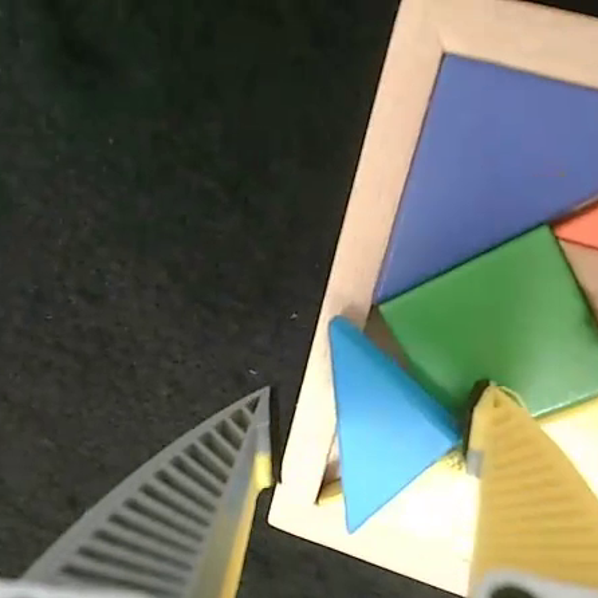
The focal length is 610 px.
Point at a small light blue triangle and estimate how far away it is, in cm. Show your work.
Position in the image: (384, 417)
Edge pixels: (336, 425), (451, 414)
Apparent size = sqrt((451 - 336)^2 + (425 - 414)^2) = 116 px
True size ≈ 2.4 cm
Depth = focal length * true size / apparent size = 610 * 2.4 / 116 = 12.6 cm
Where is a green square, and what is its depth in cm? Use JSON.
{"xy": [504, 323], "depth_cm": 12.1}
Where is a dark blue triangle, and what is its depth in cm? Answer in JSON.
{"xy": [511, 149], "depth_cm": 11.3}
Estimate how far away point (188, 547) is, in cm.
8.6
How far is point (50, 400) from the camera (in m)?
0.161
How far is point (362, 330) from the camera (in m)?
0.130
